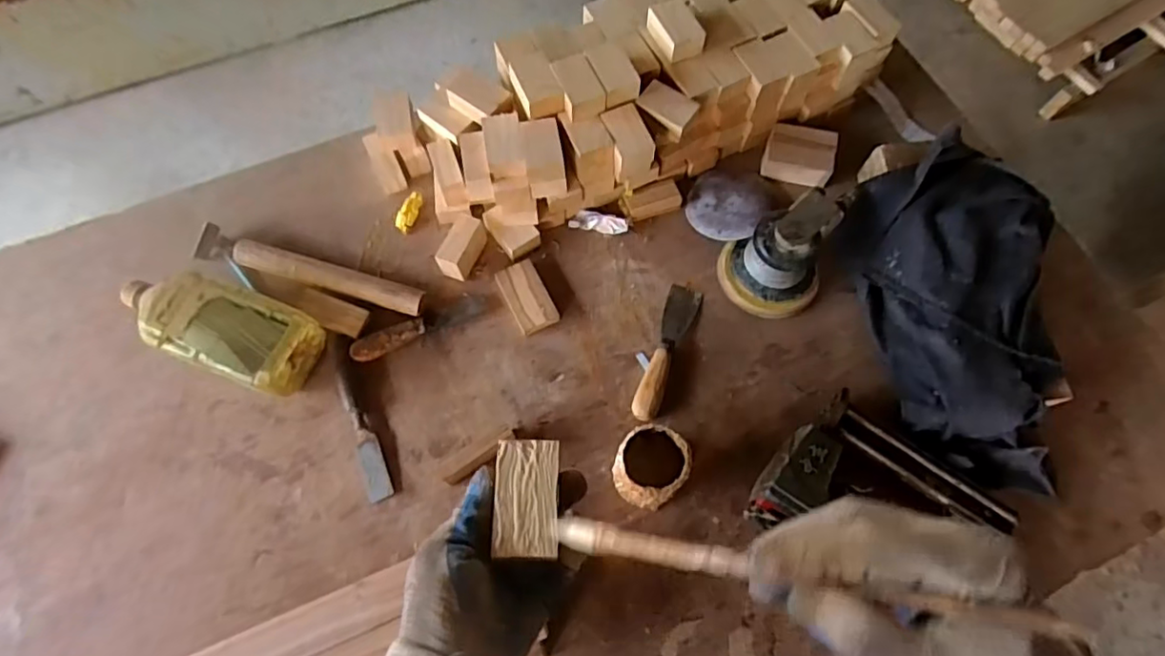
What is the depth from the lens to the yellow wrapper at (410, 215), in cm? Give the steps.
Opposite edges: (421, 192), (398, 230)
Real size across the view ≈ 5.4 cm
Apparent size = sqrt((421 - 398)^2 + (230 - 192)^2) = 44 px
Focal length ≈ 590 px
Distance = focal length * real size / apparent size = 590 * 5.4 / 44 = 72.4 cm
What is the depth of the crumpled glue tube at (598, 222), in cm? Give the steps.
Opposite edges: (571, 218), (629, 229)
Real size across the view ≈ 7.2 cm
Apparent size = sqrt((629 - 571)^2 + (229 - 218)^2) = 59 px
Distance = focal length * real size / apparent size = 590 * 7.2 / 59 = 72.0 cm
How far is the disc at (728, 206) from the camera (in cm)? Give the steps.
Opposite edges: (684, 207), (771, 207)
Real size across the view ≈ 10.7 cm
Apparent size = 771 - 684 = 87 px
Distance = focal length * real size / apparent size = 590 * 10.7 / 87 = 72.6 cm
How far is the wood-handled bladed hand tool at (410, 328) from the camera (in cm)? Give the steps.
Opposite edges: (350, 356), (487, 299)
Real size across the view ≈ 16.8 cm
Apparent size = sqrt((487 - 350)^2 + (356 - 299)^2) = 148 px
Distance = focal length * real size / apparent size = 590 * 16.8 / 148 = 67.0 cm
